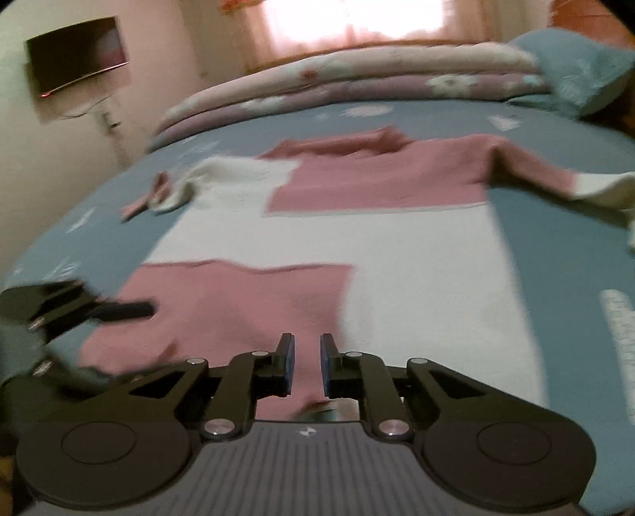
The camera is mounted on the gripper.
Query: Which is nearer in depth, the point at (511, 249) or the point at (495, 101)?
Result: The point at (511, 249)
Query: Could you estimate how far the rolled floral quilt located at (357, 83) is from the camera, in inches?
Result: About 34.9 inches
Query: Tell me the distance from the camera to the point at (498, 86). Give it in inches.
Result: About 27.2 inches
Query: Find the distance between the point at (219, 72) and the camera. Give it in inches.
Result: About 87.9 inches
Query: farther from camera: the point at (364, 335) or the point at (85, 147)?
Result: The point at (85, 147)
